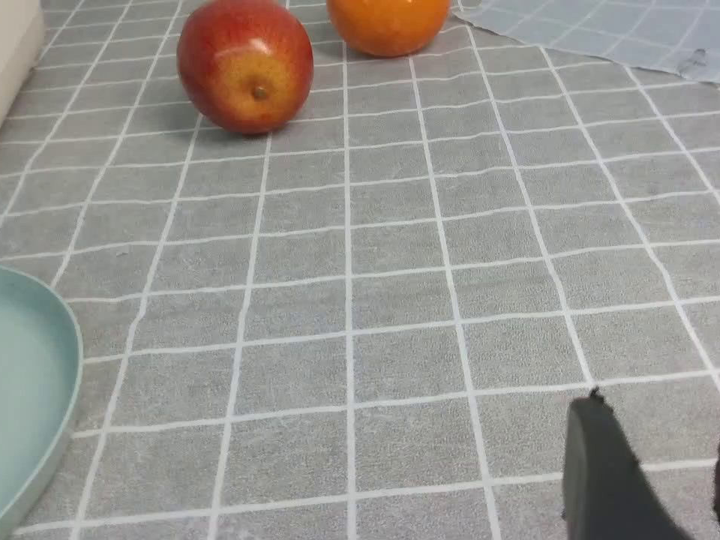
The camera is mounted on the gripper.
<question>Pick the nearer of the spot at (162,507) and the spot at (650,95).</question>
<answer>spot at (162,507)</answer>
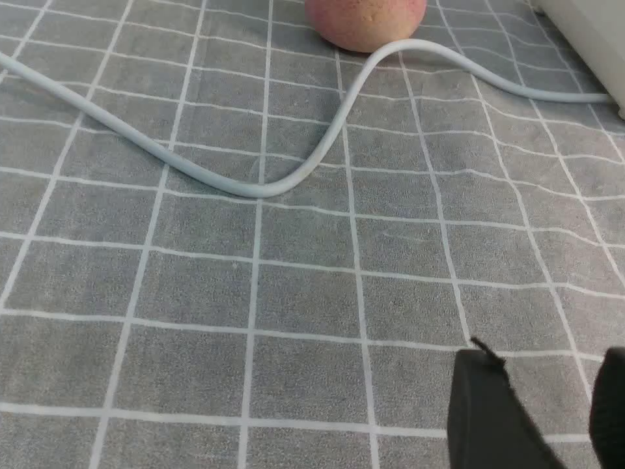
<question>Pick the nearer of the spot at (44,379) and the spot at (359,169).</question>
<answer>spot at (44,379)</answer>
